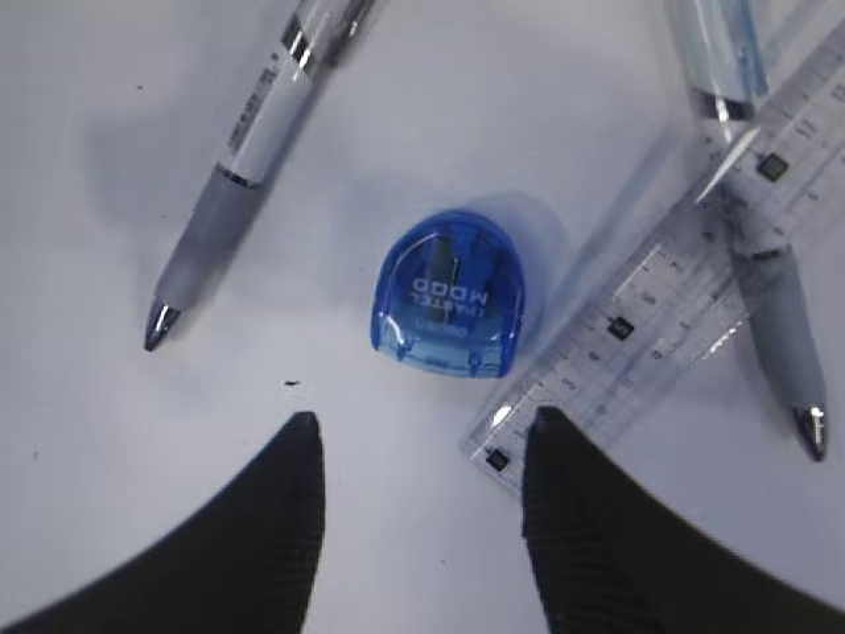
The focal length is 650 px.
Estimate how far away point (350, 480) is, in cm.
18.6
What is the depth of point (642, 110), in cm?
15.6
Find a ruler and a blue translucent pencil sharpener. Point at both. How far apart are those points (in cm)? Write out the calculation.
Ruler: pixel (670, 307), depth: about 16.2 cm
Blue translucent pencil sharpener: pixel (450, 291), depth: about 15.2 cm
Difference in the image plane: about 5.5 cm
Depth difference = 16.2 - 15.2 = 1.0 cm
Straight-line distance = sqrt(difference in the image plane^2 + depth difference^2) = sqrt(5.5^2 + 1.0^2) = 5.6 cm
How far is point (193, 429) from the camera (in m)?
0.19
